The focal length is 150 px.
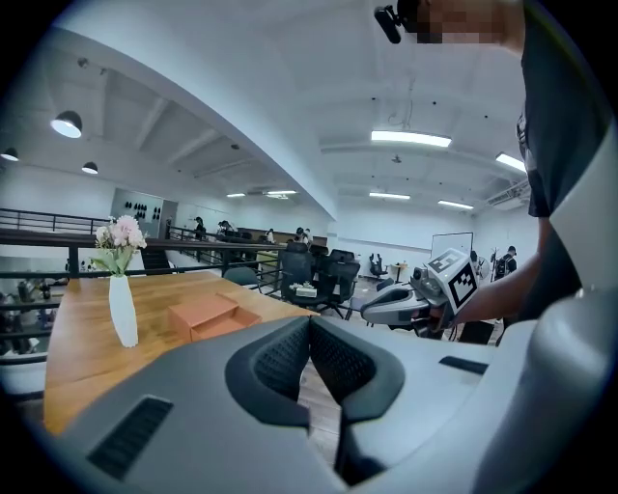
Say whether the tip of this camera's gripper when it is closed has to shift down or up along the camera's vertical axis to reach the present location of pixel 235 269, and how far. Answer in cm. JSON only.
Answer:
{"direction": "down", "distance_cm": 17.4}

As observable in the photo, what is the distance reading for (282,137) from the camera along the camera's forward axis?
204.5cm

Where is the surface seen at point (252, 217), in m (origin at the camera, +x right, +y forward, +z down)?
(-2.564, 6.280, -1.307)

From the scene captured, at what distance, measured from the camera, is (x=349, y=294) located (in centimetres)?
226.0

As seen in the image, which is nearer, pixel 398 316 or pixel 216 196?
pixel 398 316

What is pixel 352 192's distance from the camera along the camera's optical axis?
5.689 m

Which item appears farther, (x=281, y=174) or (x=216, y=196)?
(x=216, y=196)

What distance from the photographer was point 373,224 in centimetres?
569.8

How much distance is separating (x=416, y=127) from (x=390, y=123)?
56.0 centimetres

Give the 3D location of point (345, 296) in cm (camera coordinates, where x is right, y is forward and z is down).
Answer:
(57.5, 224.1, 81.0)

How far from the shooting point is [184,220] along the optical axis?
5116mm

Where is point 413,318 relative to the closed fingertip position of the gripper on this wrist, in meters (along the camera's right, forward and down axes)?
(0.157, 0.079, 0.062)

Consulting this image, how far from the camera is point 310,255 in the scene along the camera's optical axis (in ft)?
8.093

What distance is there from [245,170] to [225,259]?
4.996 m

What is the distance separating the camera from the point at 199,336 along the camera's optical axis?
0.347 meters

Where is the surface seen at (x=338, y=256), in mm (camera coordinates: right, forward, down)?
(419, 2075, 141)

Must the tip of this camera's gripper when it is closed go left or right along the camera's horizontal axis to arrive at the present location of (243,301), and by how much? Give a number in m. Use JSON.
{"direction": "left", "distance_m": 0.387}

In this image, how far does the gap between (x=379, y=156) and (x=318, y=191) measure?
6.408ft

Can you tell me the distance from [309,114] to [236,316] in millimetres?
3505

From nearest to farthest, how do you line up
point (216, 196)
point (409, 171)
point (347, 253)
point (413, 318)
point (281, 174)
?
point (413, 318), point (347, 253), point (281, 174), point (409, 171), point (216, 196)

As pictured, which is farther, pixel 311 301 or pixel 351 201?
pixel 351 201

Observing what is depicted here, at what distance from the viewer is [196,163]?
445.7 centimetres

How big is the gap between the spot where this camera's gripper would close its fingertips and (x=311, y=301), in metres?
1.820

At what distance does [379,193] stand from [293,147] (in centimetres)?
344.2

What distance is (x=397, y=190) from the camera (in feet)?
15.613

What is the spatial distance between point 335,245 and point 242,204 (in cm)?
463.0

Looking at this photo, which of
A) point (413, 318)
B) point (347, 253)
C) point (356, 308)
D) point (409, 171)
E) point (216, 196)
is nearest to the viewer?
point (413, 318)
